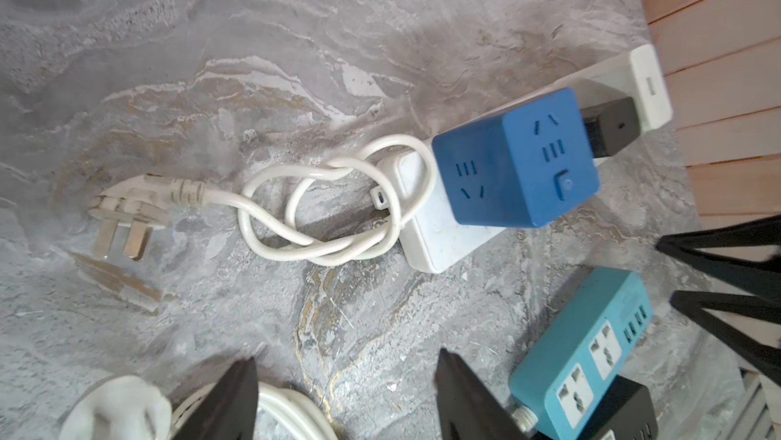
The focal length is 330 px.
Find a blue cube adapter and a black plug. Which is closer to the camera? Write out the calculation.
Blue cube adapter: at (519, 157), depth ≈ 16.7 cm
Black plug: at (609, 128), depth ≈ 21.4 cm
Depths: 16.7 < 21.4
Closer: blue cube adapter
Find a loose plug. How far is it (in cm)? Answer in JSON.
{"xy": [132, 214], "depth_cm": 14.9}
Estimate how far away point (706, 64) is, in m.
0.397
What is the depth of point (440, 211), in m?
0.218
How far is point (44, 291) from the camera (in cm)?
15.7
